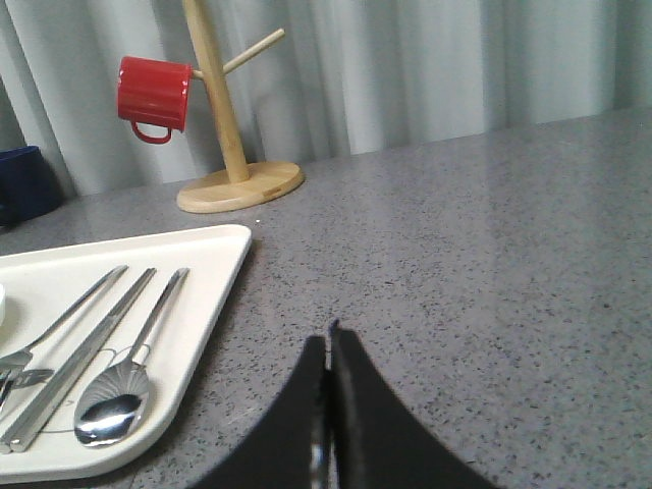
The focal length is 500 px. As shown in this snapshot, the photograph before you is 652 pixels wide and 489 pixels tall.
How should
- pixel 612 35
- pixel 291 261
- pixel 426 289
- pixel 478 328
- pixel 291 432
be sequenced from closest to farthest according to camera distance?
pixel 291 432 < pixel 478 328 < pixel 426 289 < pixel 291 261 < pixel 612 35

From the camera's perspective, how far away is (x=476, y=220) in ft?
1.330

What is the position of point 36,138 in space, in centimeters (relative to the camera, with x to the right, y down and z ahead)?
(-38.6, -12.8, 68.2)

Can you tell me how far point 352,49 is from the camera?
1.957 feet

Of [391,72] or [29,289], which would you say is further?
[391,72]

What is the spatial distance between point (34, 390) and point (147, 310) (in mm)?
86

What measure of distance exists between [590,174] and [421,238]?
184 mm

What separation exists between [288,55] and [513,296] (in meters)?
0.440

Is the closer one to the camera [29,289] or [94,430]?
[94,430]

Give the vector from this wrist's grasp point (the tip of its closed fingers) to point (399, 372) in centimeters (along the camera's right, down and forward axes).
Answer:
(3.6, 3.8, 13.7)

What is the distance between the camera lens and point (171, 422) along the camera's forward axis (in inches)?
9.80

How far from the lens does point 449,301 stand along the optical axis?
1.001 feet

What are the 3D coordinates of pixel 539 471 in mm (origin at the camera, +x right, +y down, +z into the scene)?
(81, 89, 190)

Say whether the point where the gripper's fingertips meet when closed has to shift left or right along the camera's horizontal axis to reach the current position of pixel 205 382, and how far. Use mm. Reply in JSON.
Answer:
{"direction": "left", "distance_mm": 67}

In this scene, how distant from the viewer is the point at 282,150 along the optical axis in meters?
0.664

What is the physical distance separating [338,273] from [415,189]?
0.171m

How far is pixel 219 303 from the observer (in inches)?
12.76

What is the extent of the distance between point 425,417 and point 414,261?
15.0 centimetres

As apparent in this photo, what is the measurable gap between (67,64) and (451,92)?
491 millimetres

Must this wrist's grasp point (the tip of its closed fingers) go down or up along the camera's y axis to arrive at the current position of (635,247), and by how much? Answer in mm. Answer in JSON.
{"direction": "up", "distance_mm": 23}

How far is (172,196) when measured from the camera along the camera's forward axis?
0.621 metres

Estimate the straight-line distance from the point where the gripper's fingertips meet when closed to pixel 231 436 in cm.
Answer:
14.0

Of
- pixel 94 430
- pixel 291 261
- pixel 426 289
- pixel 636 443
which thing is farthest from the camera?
pixel 291 261

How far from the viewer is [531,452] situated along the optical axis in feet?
0.649

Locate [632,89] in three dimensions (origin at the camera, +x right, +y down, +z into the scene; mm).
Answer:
(384, -178, 628)

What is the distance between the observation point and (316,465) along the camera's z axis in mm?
67

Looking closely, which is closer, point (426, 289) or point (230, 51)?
point (426, 289)
